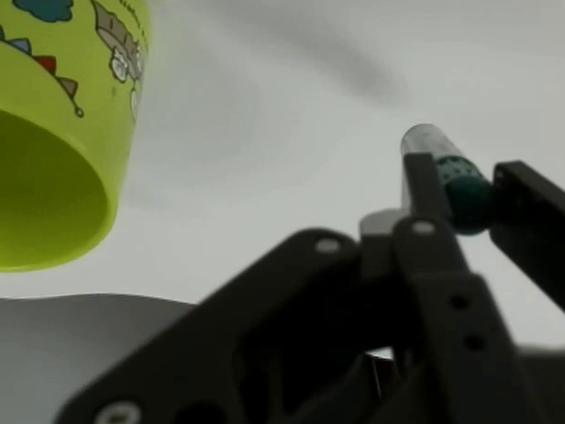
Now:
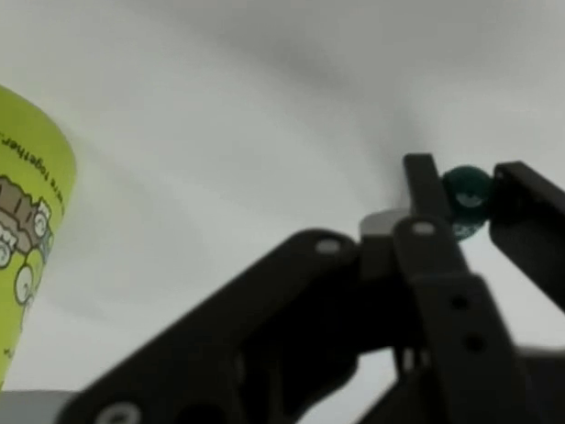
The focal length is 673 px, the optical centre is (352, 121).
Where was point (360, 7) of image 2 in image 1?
out of view
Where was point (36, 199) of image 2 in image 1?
[135, 39]
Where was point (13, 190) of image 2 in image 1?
[120, 26]
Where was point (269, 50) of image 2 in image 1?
out of view
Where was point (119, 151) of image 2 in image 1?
[195, 11]
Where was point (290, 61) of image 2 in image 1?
out of view
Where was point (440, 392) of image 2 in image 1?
on the gripper
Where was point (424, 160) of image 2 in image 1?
on the gripper
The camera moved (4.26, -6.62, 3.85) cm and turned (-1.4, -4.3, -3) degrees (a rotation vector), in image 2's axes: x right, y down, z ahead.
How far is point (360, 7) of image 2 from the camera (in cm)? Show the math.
In image 1: out of view, so can't triangulate
Depth by eye ≈ 19.7 cm
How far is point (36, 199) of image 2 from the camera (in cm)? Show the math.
In image 1: (135, 39)
Lens distortion: small
Without the rotation = (135, 39) rotated by (1.4, 4.3, 3) degrees = (194, 14)
Disparity in y = 14 − 199 = -185 px
Pixels from centre = 14 − 121 = -107 px
Depth = (focal length × move down − pixels from centre × move ahead) ÷ disparity = (673 × (-6.62) − (-107) × 3.85) ÷ (-185) = (-4455.26 − (-411.95)) ÷ (-185) = -4043.31 ÷ (-185) = 21.9 cm
